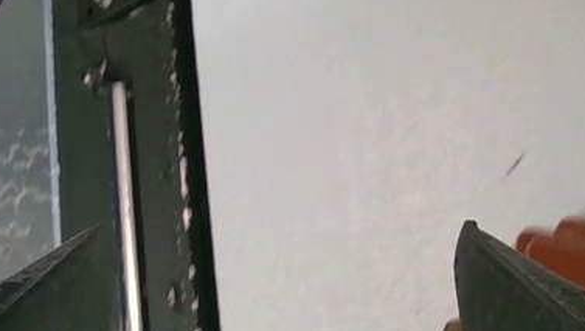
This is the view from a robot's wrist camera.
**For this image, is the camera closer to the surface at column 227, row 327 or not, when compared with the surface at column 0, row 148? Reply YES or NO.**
YES.

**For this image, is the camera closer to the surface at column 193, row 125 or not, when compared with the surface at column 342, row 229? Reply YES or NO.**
NO.

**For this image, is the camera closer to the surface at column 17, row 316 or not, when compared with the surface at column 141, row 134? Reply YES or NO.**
YES.

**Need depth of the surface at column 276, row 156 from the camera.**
Roughly 341 mm.

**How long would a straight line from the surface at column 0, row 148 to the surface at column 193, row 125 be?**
Straight line: 199 mm.

